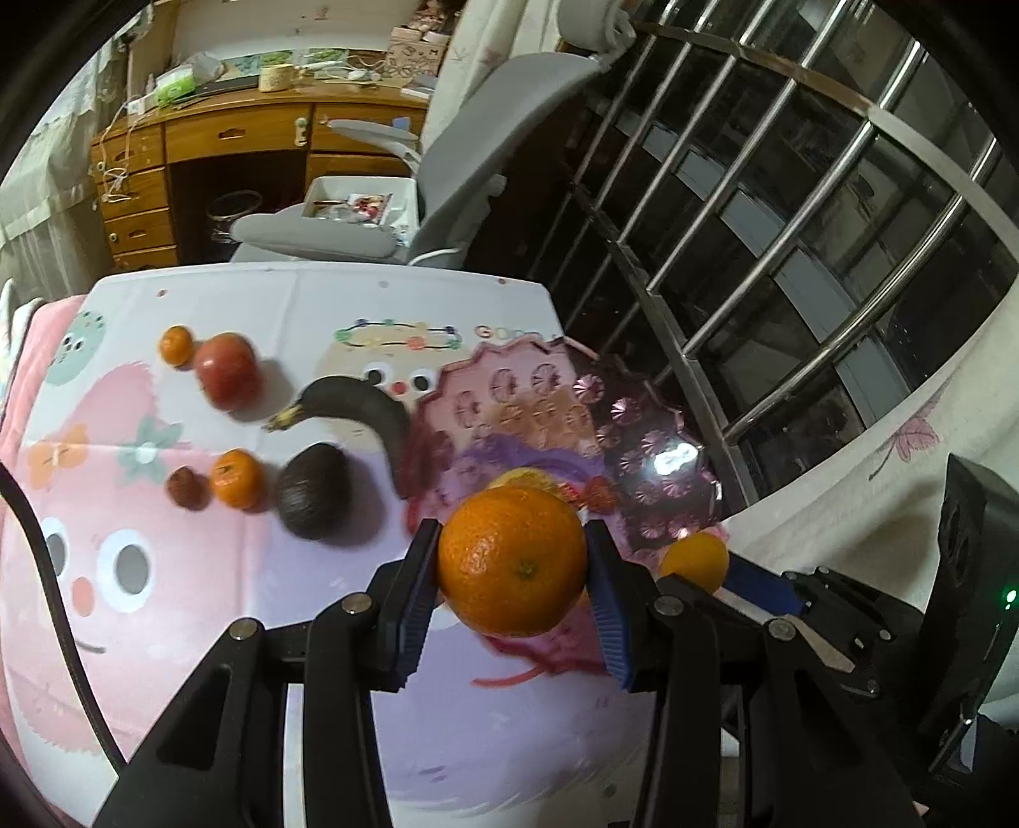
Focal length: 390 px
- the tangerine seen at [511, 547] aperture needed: 4.1 cm
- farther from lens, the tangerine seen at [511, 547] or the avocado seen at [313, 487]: the avocado
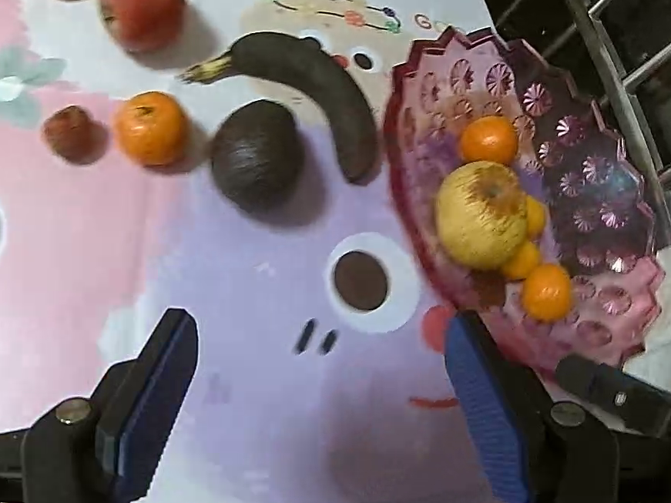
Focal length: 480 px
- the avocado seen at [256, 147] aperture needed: 5.4 cm
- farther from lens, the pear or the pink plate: the pink plate
